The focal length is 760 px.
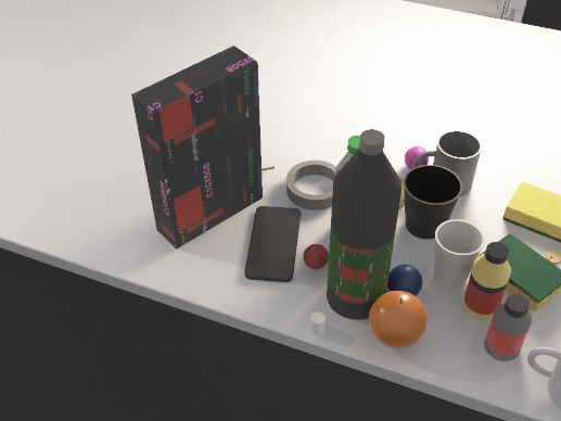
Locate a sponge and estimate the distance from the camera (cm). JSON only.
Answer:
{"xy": [545, 213], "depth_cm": 122.2}

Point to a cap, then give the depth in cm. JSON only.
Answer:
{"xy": [317, 323], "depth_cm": 107.5}

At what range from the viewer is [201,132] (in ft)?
3.62

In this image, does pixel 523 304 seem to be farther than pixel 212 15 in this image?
No

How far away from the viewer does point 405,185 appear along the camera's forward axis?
118.1cm

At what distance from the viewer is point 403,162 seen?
4.449ft

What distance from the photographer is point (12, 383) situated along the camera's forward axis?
1.86 m

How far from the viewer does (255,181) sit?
125.5 cm

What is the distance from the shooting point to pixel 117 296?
2.05m

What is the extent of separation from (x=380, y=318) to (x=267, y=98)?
0.60 meters

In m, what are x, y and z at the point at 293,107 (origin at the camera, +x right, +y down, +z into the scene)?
(0.025, -0.197, 1.469)

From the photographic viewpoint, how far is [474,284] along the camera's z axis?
1.07 meters

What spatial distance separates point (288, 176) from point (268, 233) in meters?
0.12

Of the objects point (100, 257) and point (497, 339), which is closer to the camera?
point (497, 339)

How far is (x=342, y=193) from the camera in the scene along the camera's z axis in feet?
3.15

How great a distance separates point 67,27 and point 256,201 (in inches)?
27.47

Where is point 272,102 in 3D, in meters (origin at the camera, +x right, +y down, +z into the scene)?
(-0.015, -0.210, 1.481)

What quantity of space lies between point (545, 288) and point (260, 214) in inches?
17.95
